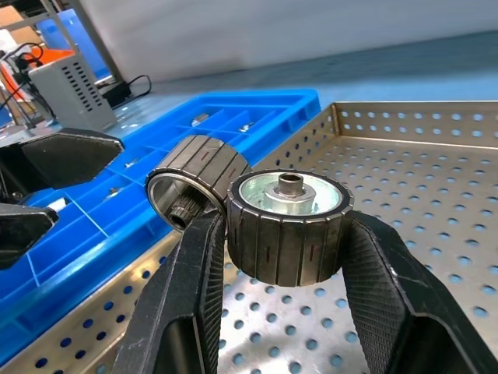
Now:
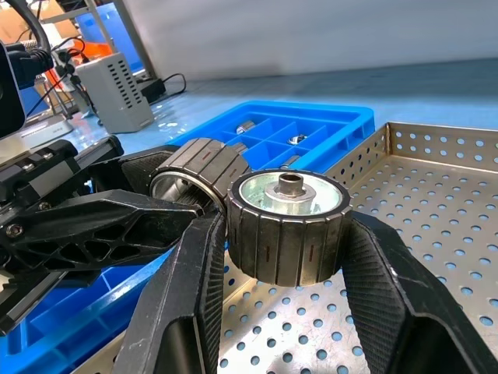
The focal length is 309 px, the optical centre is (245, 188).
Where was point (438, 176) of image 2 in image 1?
[383, 152]
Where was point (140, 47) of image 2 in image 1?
[104, 51]
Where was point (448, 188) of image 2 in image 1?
[392, 163]
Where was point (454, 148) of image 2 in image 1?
[396, 123]
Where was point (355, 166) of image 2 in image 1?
[302, 148]
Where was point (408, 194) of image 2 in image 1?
[353, 172]
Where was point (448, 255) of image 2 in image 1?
hidden
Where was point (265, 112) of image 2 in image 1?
[218, 103]
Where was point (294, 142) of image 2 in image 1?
[244, 130]
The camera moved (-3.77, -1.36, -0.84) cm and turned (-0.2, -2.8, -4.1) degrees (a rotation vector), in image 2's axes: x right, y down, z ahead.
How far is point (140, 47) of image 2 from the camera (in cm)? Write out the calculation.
Match in image 1: (104, 51)
Lens distortion: small
Corrected for the turn = (104, 51) rotated by (0.2, 2.8, 4.1) degrees = (132, 43)
Parallax in x = 132 - 140 = -8 px, too small to triangulate
Estimated depth ≈ 121.7 cm
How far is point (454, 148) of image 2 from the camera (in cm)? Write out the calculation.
Match in image 1: (396, 123)
Lens distortion: small
Corrected for the turn = (396, 123) rotated by (0.2, 2.8, 4.1) degrees = (420, 132)
Parallax in x = 420 - 454 = -34 px
Pixels from centre = 420 - 245 = 175 px
Depth = (focal length * move right - pixels from centre * move ahead) / parallax = (309 * (-3.77) - 175 * (-0.84)) / (-34) = (-1164.93 - (-147)) / (-34) = -1017.93 / (-34) = 29.9 cm
